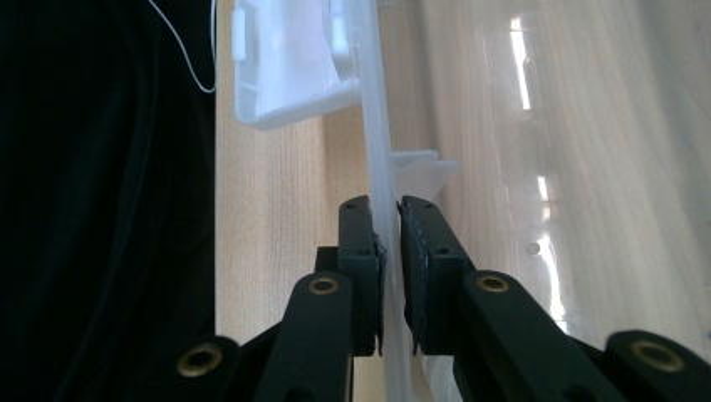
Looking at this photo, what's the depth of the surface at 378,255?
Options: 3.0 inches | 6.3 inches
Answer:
3.0 inches
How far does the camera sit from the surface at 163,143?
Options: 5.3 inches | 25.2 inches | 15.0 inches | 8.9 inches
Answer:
8.9 inches
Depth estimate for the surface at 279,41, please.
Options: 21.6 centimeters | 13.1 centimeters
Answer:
13.1 centimeters
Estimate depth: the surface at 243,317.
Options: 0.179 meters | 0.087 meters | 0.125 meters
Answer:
0.179 meters
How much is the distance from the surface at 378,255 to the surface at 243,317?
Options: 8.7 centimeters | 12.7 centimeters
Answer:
12.7 centimeters
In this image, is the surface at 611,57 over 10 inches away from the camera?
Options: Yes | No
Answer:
No
